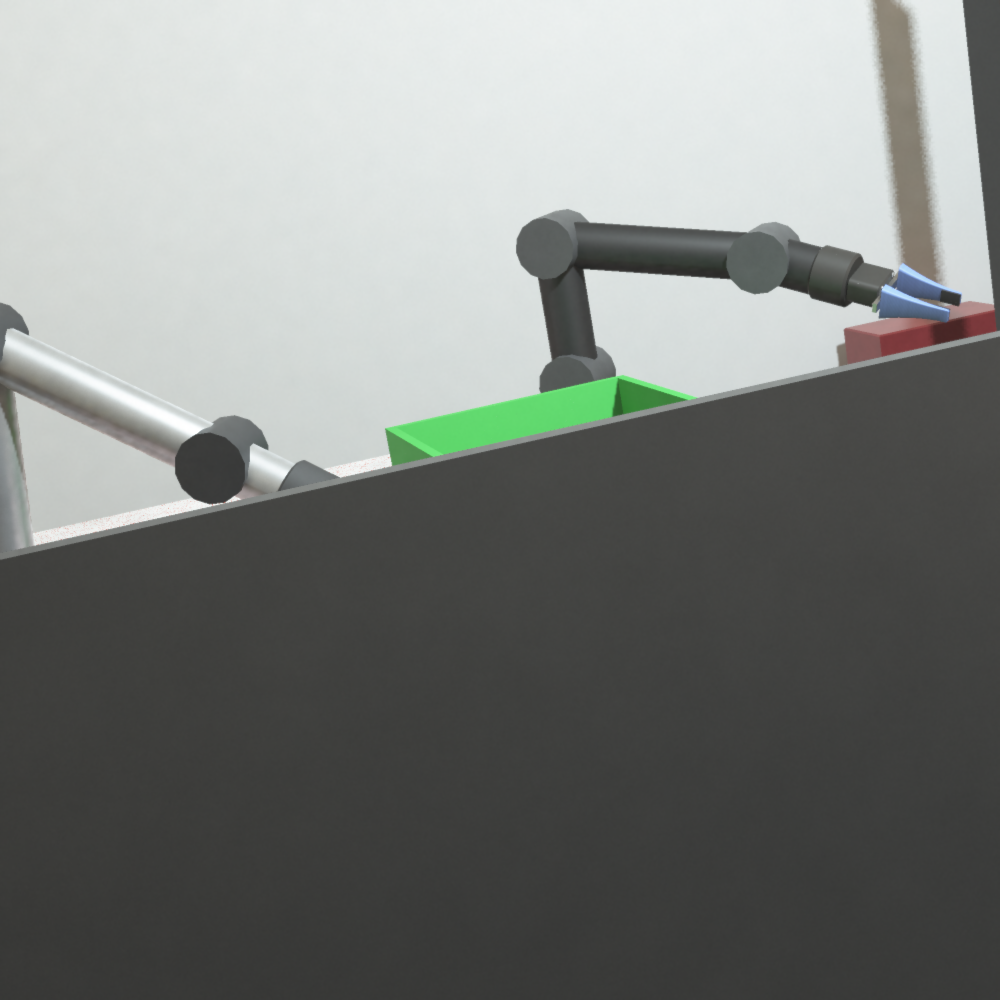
Distance of the spot at pixel x=642, y=228 from the lens? -> 7.2 ft
Please report the distance between the lens and the spot at pixel x=433, y=440. -> 6.8 ft
which is deeper the spot at pixel x=788, y=274 or the spot at pixel x=387, y=416 -> The spot at pixel x=387, y=416
